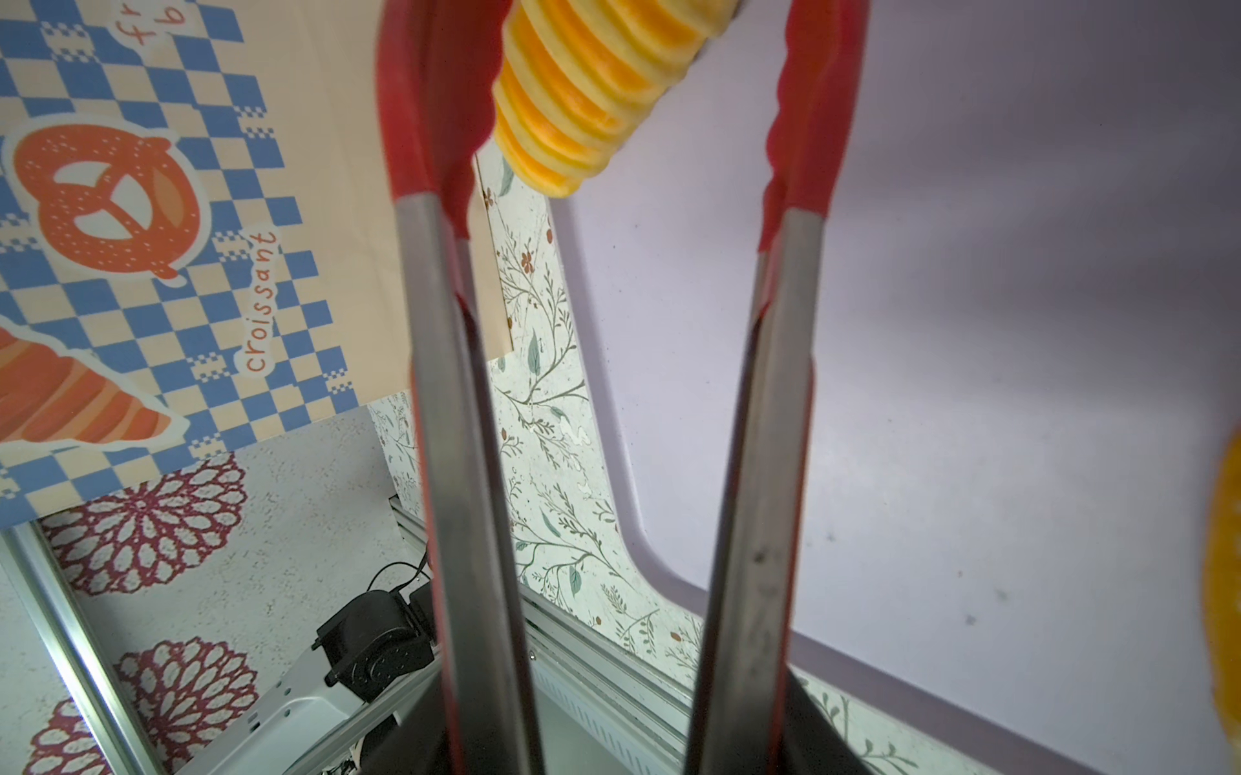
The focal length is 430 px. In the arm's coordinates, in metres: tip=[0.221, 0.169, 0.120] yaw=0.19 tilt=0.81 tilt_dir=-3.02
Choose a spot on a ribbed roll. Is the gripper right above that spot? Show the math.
Ribbed roll: pixel (590, 88)
Spot straight below the gripper: (816, 436)
Error right in the image ≈ -0.080 m
Error up in the image ≈ 0.109 m
Image right, in the arm's axes = (cos(yaw), sin(yaw)) = (cos(0.19), sin(0.19)) = (0.982, 0.189)
Image up, in the arm's axes = (-sin(yaw), cos(yaw)) = (-0.189, 0.982)
Move = error right · image right + error up · image up = -0.080 · (0.982, 0.189) + 0.109 · (-0.189, 0.982) = (-0.099, 0.092) m
New position = tip + move = (0.221, 0.169) + (-0.099, 0.092) = (0.122, 0.261) m
Length of the move = √((-0.099)² + 0.092²) = 0.135 m
Lined up (within 0.02 m)? 0.135 ≥ 0.02, so no
